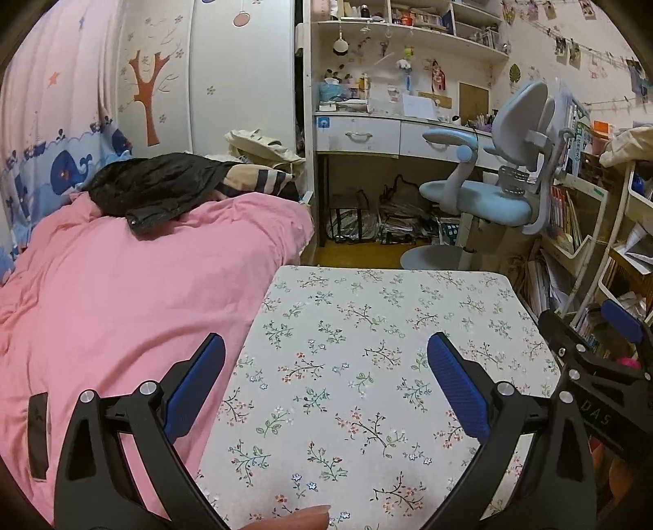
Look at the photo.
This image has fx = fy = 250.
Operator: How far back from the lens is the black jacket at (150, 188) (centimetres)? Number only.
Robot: 68.1
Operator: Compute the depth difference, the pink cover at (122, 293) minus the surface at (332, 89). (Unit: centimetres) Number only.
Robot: -86.6
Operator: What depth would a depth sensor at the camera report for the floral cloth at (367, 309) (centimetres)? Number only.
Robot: 41.6
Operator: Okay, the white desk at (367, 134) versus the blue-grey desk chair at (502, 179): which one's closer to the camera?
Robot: blue-grey desk chair
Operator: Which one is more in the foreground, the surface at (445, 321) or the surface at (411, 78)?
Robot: surface at (445, 321)
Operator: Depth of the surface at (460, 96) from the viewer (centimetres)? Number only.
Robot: 128.9
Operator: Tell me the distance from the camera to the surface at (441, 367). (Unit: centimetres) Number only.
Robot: 9.4
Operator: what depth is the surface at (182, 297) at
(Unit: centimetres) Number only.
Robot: 34.8
